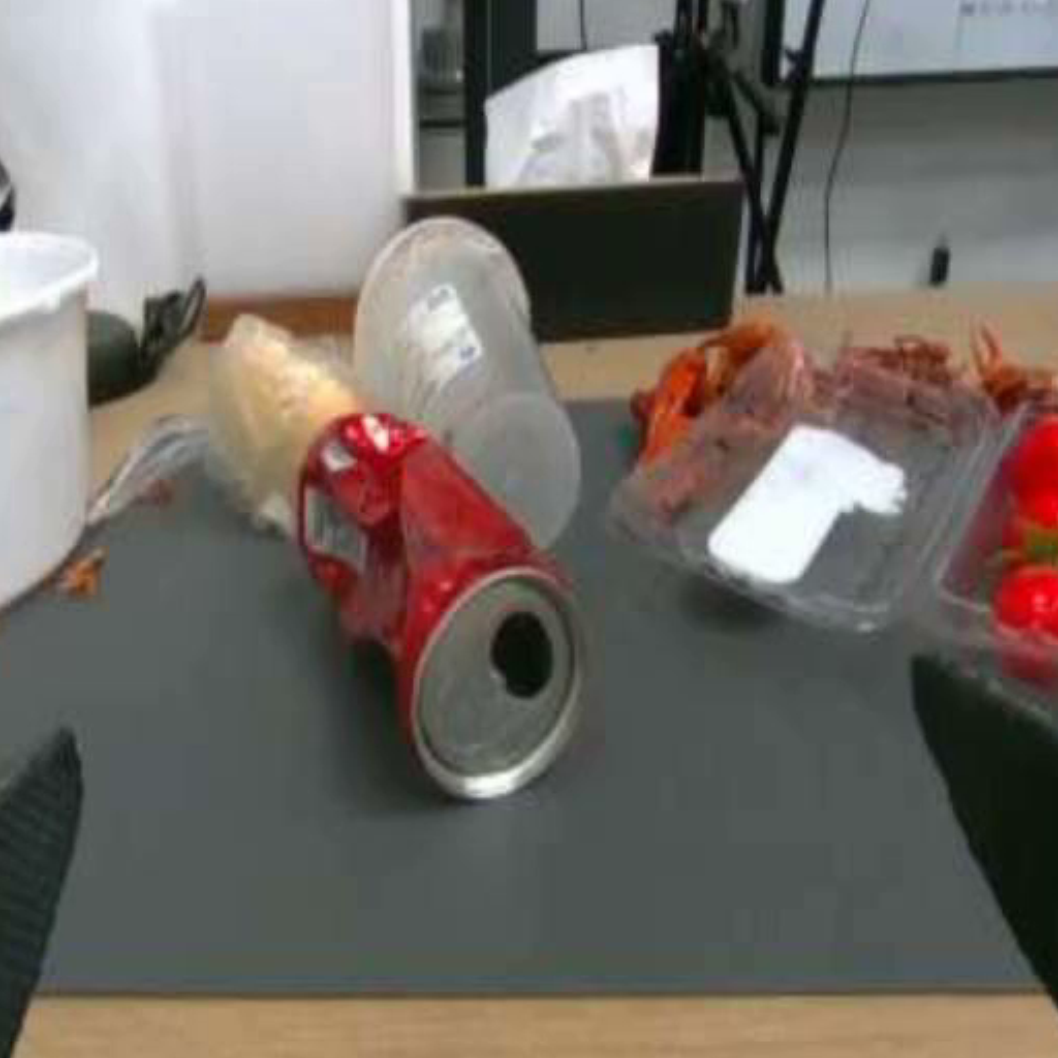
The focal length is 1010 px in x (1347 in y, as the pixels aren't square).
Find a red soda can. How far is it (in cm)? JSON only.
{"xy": [430, 573], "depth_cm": 27.2}
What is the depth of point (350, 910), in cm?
25.2
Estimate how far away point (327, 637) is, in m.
0.367
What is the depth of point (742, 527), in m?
0.366
